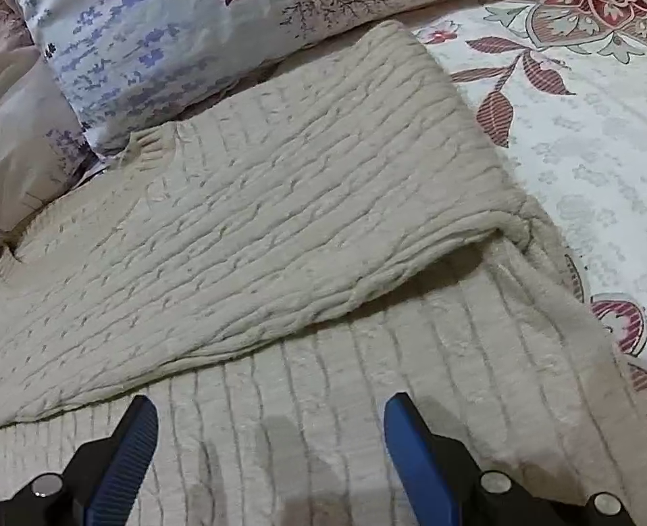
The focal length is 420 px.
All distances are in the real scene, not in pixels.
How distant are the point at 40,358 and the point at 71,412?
5.8 cm

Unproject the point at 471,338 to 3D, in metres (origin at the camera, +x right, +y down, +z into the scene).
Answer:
(0.049, 0.023, 0.127)

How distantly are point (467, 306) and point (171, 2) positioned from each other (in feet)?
0.733

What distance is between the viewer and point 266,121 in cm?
22.1

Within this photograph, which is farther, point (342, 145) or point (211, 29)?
point (211, 29)

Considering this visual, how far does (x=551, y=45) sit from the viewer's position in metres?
0.181

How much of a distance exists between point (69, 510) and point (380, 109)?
0.179 meters

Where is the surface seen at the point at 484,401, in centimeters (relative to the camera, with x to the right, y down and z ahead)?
(5.0, 4.1, 11.4)

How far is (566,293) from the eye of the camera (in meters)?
0.109

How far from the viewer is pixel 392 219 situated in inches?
5.76

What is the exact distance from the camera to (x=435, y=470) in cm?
7.8

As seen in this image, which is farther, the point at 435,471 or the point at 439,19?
the point at 439,19

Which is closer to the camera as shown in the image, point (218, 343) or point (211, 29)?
point (218, 343)

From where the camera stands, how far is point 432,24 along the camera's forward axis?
224 mm

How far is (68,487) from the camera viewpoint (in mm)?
64

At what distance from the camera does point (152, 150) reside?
256 millimetres

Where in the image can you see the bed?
[646,142]

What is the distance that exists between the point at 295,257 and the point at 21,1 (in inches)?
10.57
